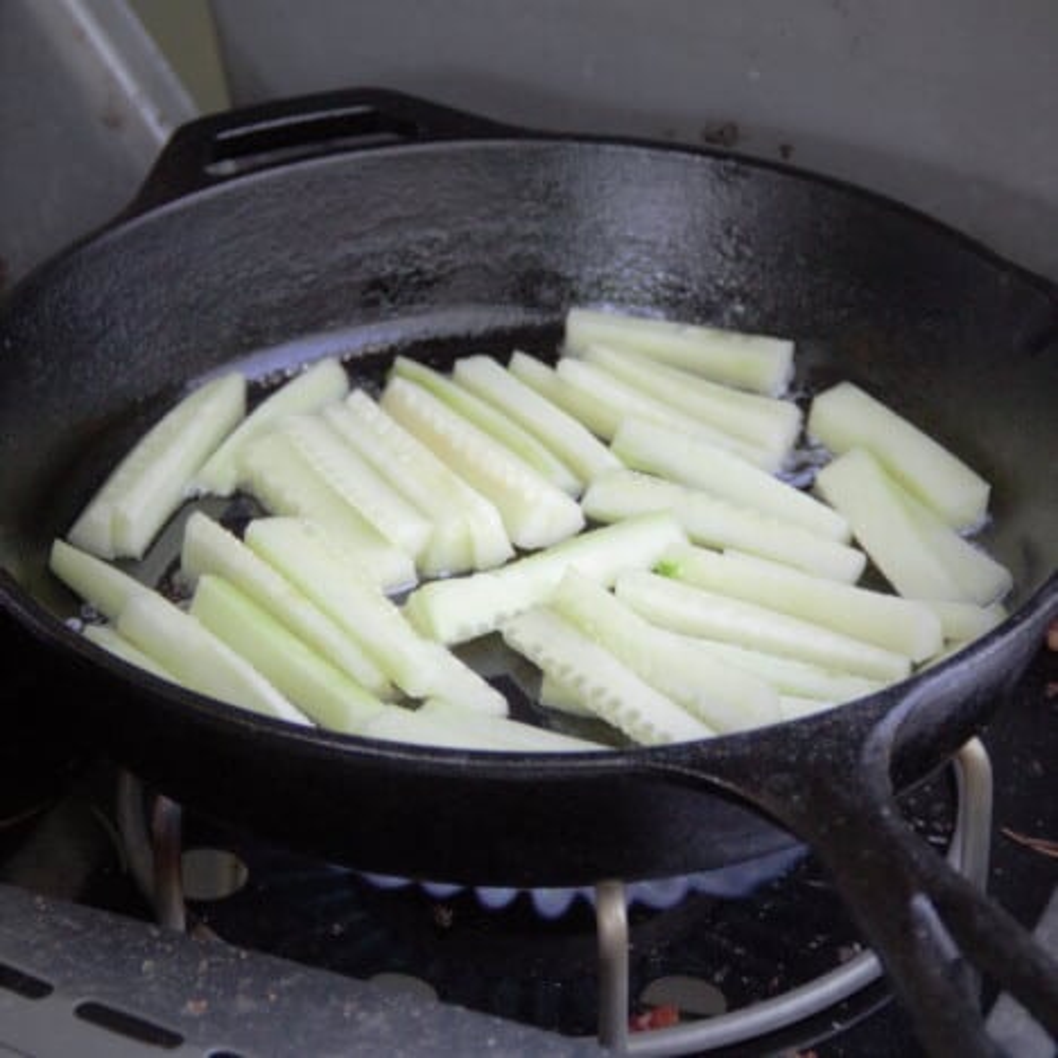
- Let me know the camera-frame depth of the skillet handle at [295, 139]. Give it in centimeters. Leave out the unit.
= 75.1
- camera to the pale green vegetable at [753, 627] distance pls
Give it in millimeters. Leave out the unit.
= 615
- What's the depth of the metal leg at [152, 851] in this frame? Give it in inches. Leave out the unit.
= 23.2
